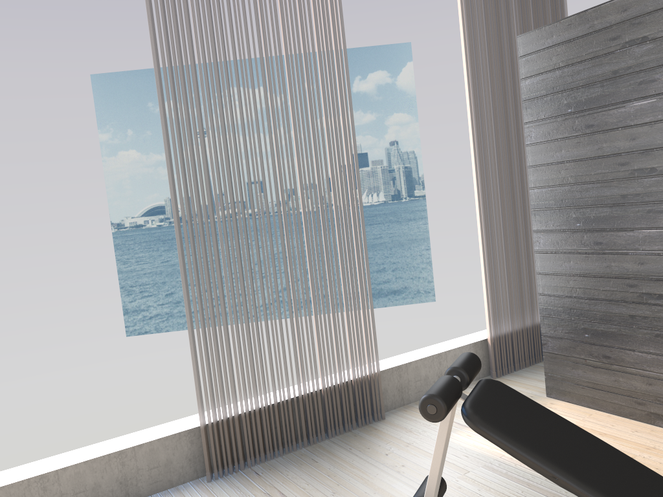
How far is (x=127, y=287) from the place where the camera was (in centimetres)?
3239

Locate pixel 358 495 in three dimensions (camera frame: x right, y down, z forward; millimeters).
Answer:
(119, 1097, 2550)

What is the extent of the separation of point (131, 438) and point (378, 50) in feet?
104

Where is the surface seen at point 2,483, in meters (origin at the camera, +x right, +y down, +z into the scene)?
(-1.41, 1.01, 2.46)

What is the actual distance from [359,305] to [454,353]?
90cm

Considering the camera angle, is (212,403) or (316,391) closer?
(212,403)

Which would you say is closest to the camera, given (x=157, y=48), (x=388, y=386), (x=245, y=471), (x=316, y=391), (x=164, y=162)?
(x=157, y=48)

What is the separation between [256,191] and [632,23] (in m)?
2.00

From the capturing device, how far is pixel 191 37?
9.15 ft

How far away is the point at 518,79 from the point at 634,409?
2.27 meters

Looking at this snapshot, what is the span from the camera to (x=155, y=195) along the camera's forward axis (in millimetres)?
32075

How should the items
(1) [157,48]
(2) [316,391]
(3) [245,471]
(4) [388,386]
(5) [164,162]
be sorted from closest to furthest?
(1) [157,48] < (3) [245,471] < (2) [316,391] < (4) [388,386] < (5) [164,162]

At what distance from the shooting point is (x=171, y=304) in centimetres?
3258

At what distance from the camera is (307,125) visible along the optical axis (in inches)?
123

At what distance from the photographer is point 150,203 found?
105 ft

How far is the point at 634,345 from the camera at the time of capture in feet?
9.69

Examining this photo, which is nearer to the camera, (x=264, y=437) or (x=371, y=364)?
(x=264, y=437)

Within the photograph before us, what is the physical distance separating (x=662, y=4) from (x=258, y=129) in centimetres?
198

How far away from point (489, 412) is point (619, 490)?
37 cm

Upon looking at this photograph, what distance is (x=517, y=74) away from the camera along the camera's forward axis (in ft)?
13.1

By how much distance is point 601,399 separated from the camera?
3161mm

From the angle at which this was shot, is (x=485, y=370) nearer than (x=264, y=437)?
No

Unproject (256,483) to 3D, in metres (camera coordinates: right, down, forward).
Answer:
(-0.36, 1.13, 2.77)
